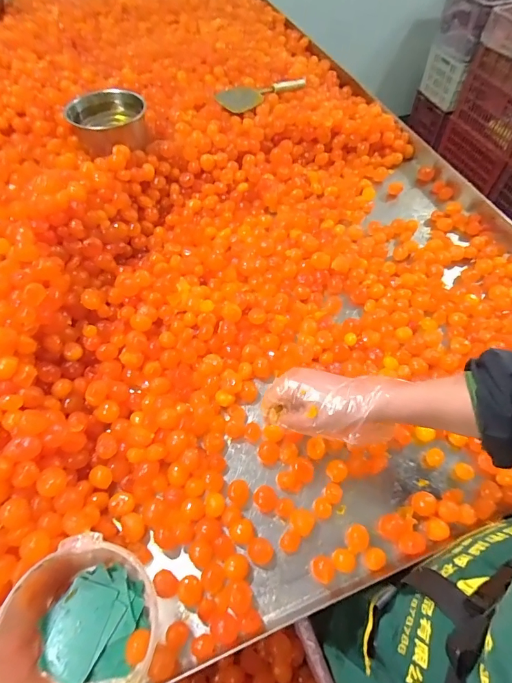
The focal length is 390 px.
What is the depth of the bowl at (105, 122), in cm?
77.6
